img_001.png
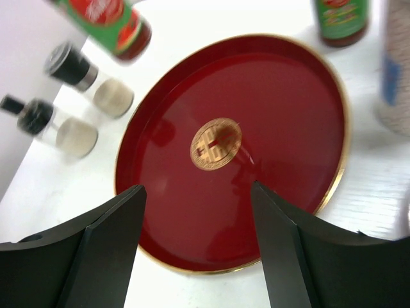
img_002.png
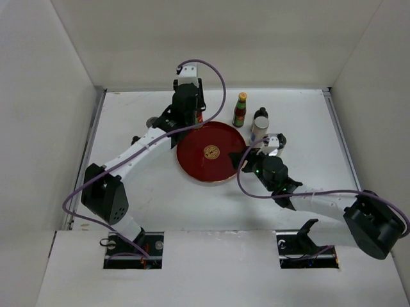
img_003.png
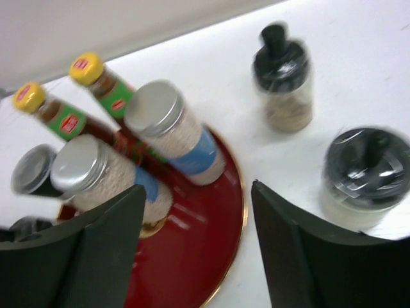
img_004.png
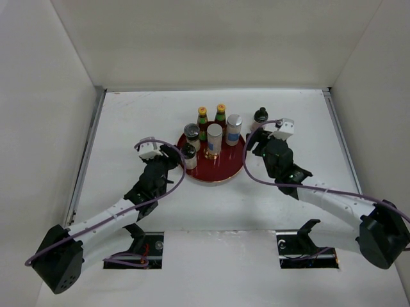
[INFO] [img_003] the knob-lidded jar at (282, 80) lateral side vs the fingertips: right
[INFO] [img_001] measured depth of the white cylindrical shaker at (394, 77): 16.9 cm
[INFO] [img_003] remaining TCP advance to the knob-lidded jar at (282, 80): 14.0 cm
